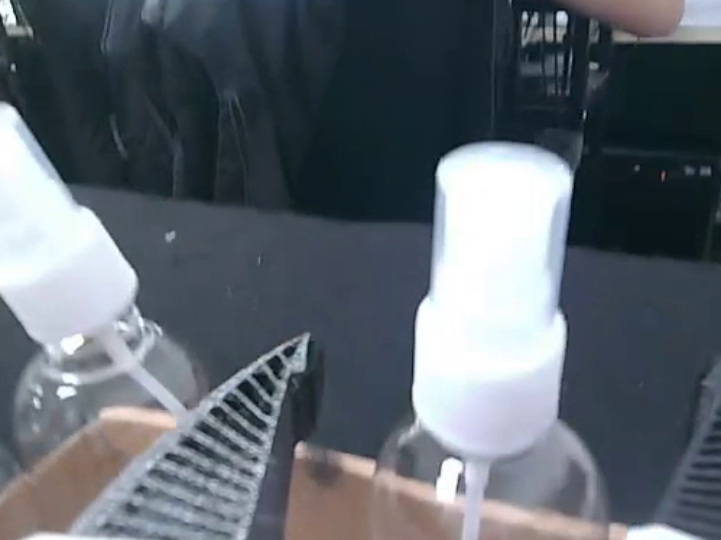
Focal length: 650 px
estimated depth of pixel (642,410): 10 inches.
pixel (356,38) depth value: 22 inches.
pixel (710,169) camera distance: 57 inches.
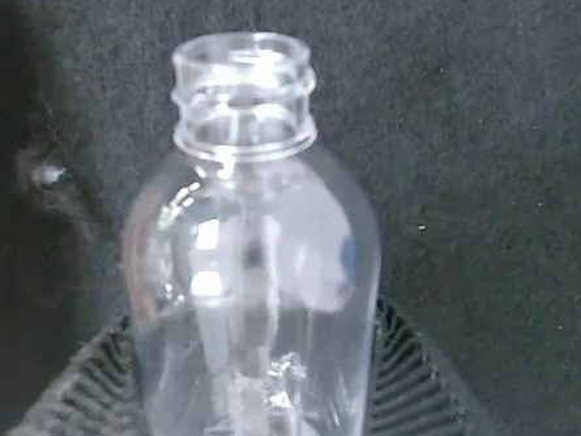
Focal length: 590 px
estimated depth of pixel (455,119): 6 inches.
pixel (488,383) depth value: 6 inches.
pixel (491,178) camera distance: 6 inches.
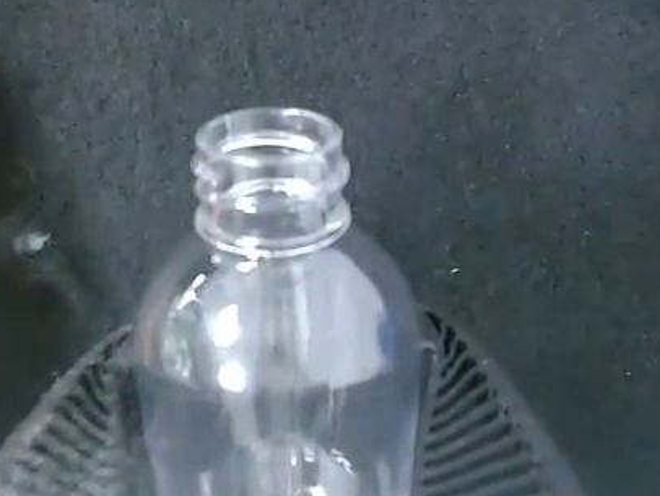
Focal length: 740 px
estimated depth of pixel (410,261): 7 inches.
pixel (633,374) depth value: 7 inches.
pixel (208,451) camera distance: 4 inches.
